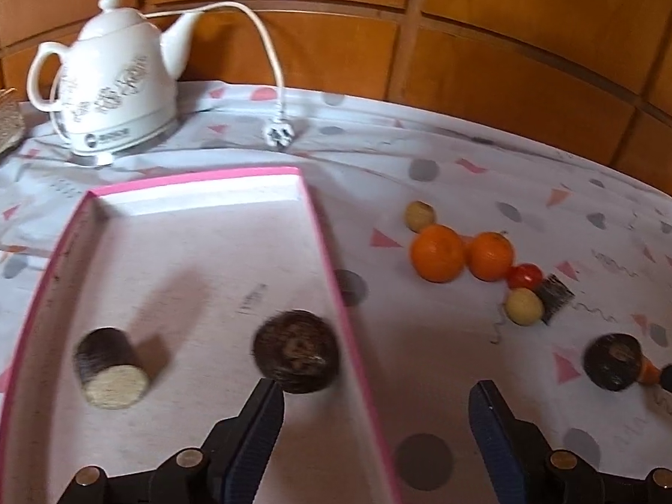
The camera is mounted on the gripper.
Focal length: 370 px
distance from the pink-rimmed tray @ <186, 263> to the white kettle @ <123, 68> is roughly 0.244 m
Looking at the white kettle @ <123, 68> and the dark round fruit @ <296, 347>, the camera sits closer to the dark round fruit.
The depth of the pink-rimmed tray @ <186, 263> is 0.229 m.
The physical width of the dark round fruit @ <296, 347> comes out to 0.041 m.
